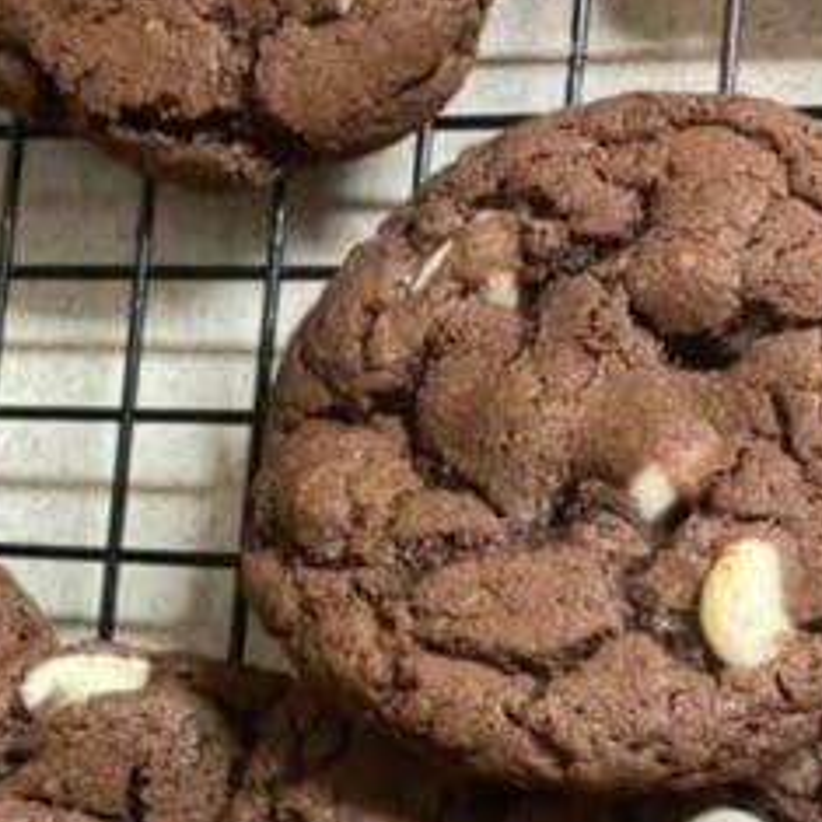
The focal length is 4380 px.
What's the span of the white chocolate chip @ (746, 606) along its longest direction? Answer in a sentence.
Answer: Taking its longest dimension, the white chocolate chip @ (746, 606) measures about 1.3 centimeters.
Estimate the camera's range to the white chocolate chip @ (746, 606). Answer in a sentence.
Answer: The z-distance from the camera to the white chocolate chip @ (746, 606) is 42.2 centimeters.
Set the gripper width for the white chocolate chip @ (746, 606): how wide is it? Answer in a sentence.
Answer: The width across the white chocolate chip @ (746, 606) works out to 0.8 centimeters.
